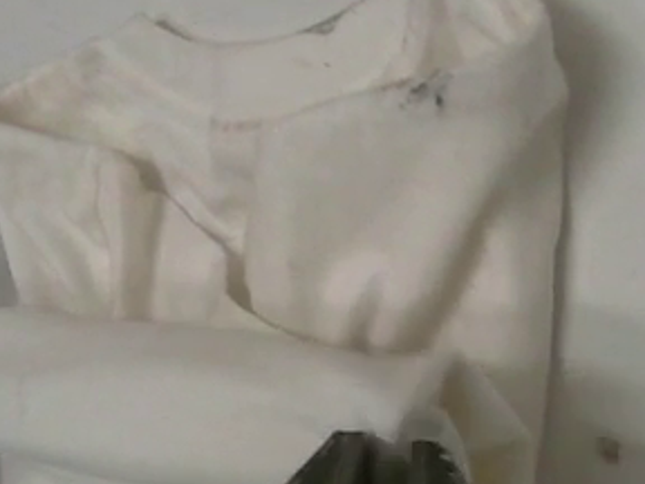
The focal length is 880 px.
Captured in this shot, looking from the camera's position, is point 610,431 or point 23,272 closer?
point 610,431

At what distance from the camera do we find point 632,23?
0.183 meters

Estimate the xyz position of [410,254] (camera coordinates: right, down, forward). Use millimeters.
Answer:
(21, 3, 203)

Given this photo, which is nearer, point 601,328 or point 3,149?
point 601,328

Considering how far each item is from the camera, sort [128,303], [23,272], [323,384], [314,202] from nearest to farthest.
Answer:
1. [323,384]
2. [314,202]
3. [128,303]
4. [23,272]

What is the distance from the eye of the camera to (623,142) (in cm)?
18.4

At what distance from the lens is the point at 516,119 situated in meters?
0.183

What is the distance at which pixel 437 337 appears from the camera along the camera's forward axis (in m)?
0.206

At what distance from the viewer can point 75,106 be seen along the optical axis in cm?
33.6

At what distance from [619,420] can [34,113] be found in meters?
0.254

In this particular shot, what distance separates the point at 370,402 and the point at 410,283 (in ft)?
0.145

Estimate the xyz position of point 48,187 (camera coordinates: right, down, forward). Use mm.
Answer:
(-96, -18, 329)

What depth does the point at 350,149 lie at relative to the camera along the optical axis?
20.7cm

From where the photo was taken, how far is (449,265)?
19.8cm

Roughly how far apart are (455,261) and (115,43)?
0.580 feet

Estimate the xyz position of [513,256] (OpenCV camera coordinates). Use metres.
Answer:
(0.043, 0.003, 0.193)

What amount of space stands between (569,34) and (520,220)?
42 millimetres

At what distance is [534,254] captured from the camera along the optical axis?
193 mm

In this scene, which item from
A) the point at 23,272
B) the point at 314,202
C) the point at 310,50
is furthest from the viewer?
the point at 23,272

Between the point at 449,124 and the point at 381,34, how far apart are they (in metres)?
0.052

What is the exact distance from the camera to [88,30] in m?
0.357

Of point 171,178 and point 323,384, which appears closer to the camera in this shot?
point 323,384

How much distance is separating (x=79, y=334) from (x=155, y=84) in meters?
0.098
